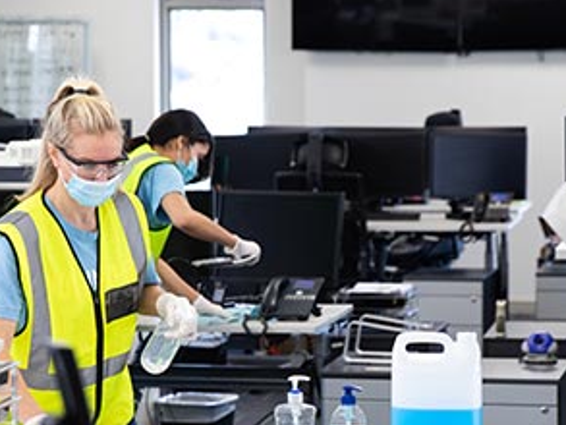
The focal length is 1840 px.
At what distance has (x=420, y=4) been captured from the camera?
41.3 ft

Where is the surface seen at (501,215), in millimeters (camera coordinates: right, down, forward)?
(1137, 15, 9594)

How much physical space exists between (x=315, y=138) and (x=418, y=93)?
11.7 ft

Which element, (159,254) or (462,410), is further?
(159,254)

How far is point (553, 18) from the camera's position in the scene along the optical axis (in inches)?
487

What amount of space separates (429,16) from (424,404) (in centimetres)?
955

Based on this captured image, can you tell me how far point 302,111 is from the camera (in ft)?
42.9

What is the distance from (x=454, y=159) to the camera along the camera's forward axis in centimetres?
960

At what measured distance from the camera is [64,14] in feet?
43.3

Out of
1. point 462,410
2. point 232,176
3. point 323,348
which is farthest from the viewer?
point 232,176

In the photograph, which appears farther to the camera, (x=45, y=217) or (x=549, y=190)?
(x=549, y=190)

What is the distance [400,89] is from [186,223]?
6.97 m

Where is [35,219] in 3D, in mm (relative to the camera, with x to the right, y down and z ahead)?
(-472, 13, 3523)

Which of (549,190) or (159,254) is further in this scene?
(549,190)

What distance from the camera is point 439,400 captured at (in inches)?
126

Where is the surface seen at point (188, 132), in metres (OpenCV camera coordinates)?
(-0.31, -0.26, 6.07)

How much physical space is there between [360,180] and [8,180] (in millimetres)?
2829

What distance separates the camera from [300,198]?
6.37 metres

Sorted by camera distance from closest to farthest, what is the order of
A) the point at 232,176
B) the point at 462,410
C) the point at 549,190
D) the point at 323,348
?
the point at 462,410, the point at 323,348, the point at 232,176, the point at 549,190

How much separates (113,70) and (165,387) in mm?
7218

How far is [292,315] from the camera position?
5.93 metres

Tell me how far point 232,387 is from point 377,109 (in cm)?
703

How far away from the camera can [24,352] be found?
3.52 meters
